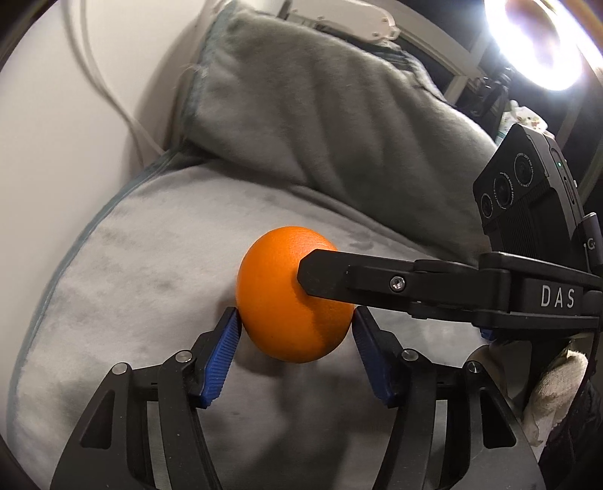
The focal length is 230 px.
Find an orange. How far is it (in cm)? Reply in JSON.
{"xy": [292, 325], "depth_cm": 9.6}
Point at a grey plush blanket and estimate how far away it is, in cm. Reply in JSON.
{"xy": [329, 140], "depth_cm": 23.3}
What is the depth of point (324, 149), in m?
0.24
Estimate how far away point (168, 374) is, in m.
0.06
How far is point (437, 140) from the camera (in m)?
0.20
